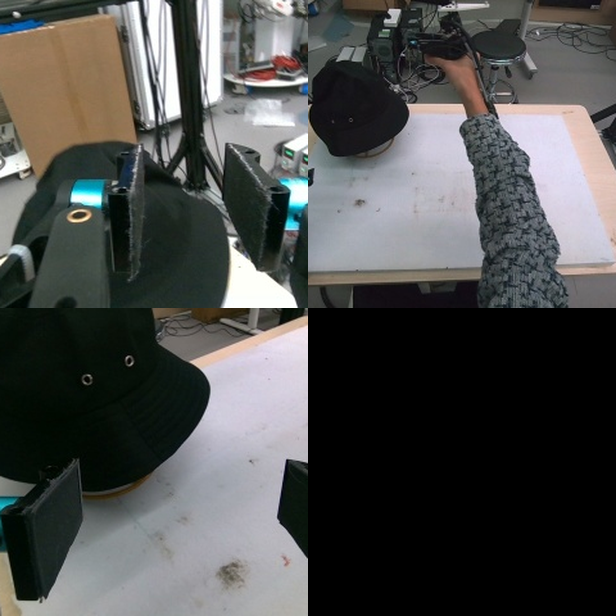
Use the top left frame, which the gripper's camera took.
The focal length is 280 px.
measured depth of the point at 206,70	2.14 meters
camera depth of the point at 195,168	1.43 meters
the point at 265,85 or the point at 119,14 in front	the point at 119,14
